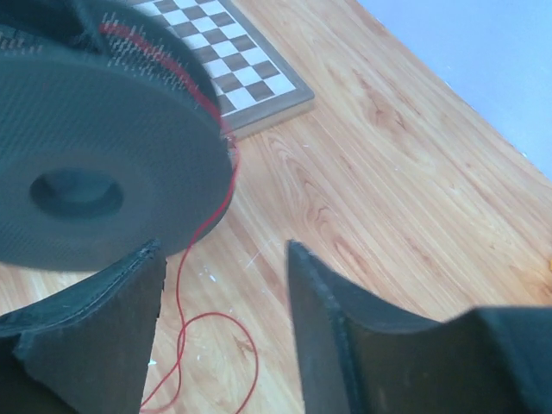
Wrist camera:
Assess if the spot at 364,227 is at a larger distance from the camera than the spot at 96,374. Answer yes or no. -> yes
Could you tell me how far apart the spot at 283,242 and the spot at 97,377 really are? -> 34.6 cm
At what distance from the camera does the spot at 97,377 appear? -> 7.8 cm
